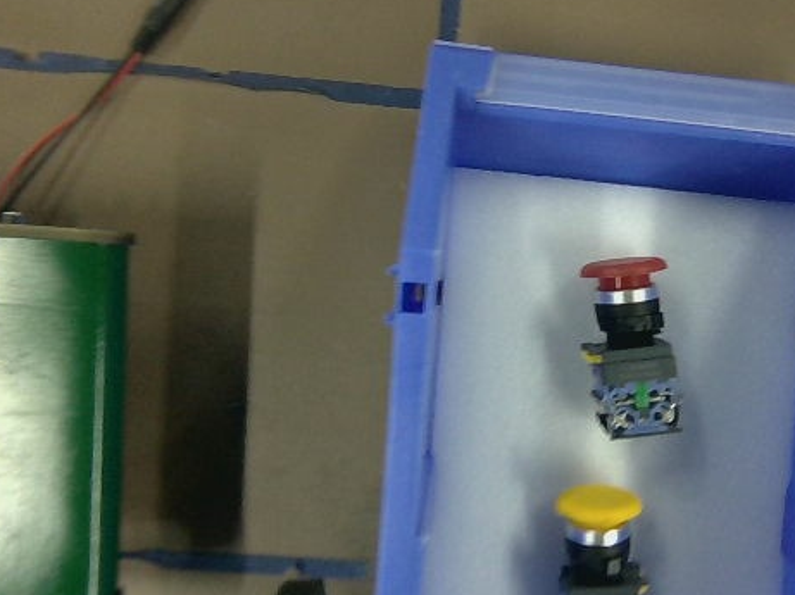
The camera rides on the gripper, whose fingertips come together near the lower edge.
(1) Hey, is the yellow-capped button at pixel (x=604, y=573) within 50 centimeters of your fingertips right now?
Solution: Yes.
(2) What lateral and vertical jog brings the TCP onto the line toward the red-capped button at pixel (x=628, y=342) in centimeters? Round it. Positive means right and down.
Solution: [4, -2]
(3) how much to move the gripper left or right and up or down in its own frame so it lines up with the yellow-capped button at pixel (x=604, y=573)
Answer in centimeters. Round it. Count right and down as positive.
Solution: [3, 9]
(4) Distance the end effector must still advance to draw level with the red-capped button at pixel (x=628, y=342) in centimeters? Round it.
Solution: 21
